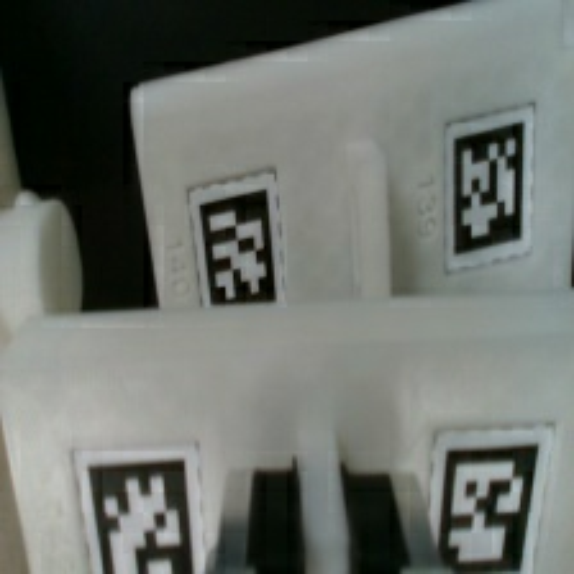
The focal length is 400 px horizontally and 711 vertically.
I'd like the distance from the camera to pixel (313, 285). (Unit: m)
0.123 meters
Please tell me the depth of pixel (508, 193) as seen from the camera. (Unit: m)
0.120 meters
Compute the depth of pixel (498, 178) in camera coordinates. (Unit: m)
0.119 meters
